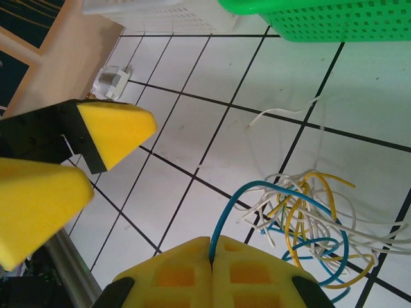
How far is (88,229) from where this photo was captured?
1.349 feet

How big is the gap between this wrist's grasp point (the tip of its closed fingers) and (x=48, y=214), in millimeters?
62

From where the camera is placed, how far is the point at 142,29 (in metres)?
0.504

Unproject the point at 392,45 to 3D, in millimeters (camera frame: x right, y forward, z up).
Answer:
(168, 225, 100)

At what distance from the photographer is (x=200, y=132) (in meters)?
0.333

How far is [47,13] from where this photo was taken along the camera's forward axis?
54.8 cm

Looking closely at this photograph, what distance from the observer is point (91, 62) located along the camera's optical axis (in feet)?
2.070

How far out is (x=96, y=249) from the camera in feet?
1.254

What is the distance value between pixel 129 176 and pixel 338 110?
0.298m

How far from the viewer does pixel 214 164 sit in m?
0.302

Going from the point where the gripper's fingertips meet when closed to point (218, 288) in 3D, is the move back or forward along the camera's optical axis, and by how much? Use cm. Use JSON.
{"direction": "back", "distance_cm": 3.4}

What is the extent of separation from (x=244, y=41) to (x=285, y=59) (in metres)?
0.076

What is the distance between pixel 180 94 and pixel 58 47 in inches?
15.44

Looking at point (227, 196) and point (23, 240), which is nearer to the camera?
point (23, 240)

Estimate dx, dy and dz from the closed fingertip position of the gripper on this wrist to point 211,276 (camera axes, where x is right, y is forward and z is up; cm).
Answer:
(0.0, -2.9, 0.4)

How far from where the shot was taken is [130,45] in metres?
0.542

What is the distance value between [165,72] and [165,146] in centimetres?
14.2

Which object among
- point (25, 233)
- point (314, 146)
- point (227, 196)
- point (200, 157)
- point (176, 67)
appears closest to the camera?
point (25, 233)

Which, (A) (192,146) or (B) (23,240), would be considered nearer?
(B) (23,240)

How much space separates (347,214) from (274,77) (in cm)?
16.7

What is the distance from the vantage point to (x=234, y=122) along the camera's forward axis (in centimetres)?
30.4

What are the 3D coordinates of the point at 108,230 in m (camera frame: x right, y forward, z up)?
(-0.145, 0.380, -0.111)

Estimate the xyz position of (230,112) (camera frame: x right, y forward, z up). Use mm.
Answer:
(31, 314, 54)

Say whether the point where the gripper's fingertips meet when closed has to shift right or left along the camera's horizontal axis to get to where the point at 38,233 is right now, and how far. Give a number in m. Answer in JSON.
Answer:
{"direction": "left", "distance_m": 0.063}

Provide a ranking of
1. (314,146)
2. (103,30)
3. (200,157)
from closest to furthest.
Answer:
(314,146) < (200,157) < (103,30)

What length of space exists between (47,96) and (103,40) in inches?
7.61

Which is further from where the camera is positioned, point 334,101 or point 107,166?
point 334,101
